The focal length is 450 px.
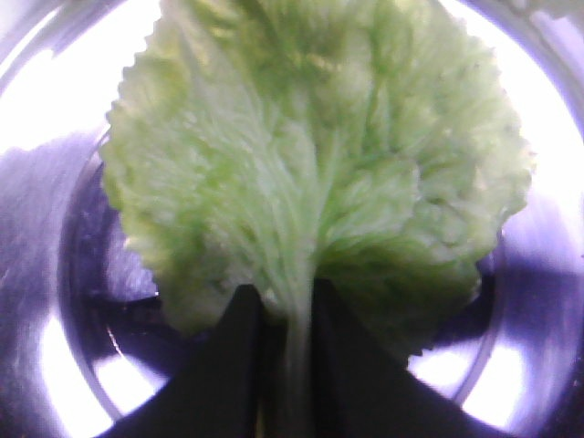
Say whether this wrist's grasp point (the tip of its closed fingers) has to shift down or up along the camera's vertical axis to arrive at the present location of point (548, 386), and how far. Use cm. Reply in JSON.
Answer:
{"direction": "down", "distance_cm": 2.1}

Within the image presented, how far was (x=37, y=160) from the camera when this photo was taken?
121mm

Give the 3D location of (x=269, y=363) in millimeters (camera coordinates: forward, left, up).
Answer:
(107, 3, -39)

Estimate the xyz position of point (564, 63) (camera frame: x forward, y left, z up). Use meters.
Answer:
(0.119, -0.074, 0.036)

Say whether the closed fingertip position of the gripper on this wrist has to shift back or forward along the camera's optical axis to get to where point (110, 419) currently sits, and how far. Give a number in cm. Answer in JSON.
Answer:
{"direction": "forward", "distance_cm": 2.4}

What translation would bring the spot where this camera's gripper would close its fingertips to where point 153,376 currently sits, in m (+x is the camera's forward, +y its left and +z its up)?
(0.016, 0.039, -0.023)

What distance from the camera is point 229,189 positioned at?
0.106 m

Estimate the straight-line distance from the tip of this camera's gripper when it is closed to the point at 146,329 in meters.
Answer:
0.040

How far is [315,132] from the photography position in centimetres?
10.3

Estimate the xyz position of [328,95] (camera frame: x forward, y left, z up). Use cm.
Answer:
(10.2, -1.1, 2.4)

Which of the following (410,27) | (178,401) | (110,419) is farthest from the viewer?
(110,419)

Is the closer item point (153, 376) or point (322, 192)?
point (322, 192)

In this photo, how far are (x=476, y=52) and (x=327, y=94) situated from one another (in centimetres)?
3.5

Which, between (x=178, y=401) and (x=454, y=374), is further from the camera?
(x=454, y=374)

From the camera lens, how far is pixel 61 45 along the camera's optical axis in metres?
0.120

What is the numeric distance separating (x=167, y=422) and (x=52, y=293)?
0.080m

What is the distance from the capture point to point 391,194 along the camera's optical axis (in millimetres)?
106

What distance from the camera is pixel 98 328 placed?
0.128 meters

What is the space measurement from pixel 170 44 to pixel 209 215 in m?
0.040

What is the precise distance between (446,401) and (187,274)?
0.066 metres

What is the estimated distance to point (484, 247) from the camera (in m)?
0.110

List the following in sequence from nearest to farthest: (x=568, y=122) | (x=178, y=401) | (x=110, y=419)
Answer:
(x=178, y=401) → (x=568, y=122) → (x=110, y=419)

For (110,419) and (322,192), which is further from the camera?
(110,419)

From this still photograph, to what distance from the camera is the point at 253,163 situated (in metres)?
0.104

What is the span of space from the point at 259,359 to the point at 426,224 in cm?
5.0

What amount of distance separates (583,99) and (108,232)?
133 mm

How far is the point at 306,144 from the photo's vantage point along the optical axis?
10.3 centimetres
